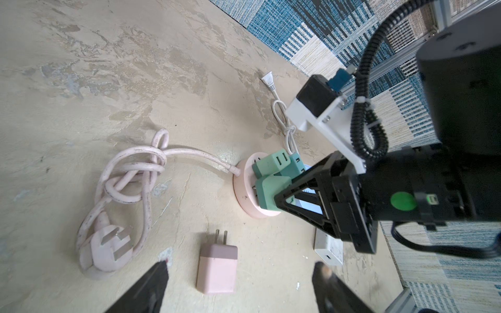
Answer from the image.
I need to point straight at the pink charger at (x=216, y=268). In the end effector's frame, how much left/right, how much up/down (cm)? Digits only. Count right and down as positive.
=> [-2.5, 10.9]
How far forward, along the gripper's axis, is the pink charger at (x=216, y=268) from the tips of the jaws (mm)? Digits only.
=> 59
